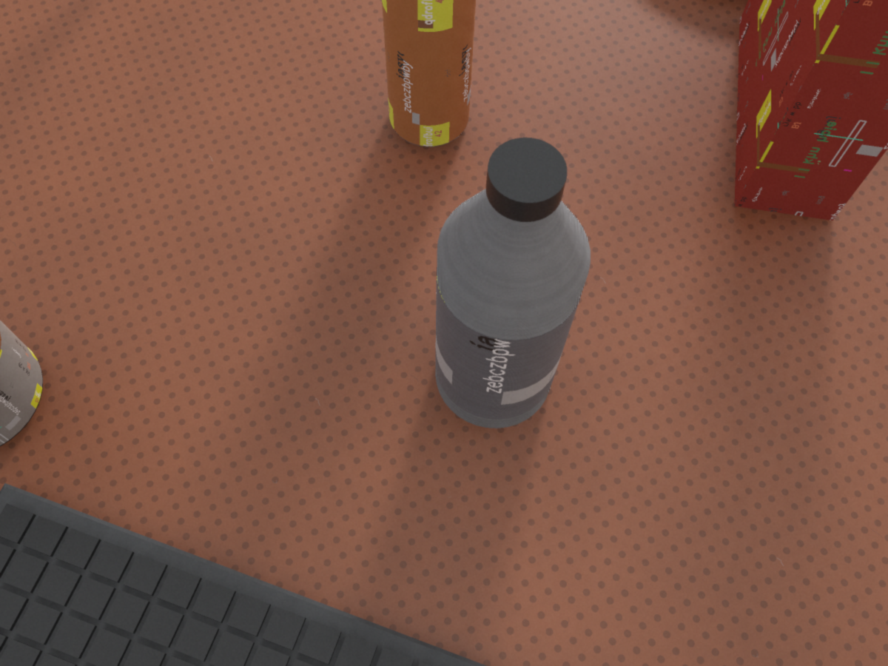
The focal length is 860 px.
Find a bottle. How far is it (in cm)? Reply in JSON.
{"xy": [508, 287], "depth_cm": 35.4}
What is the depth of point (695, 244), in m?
0.541
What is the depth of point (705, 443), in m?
0.485
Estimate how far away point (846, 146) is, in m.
0.488
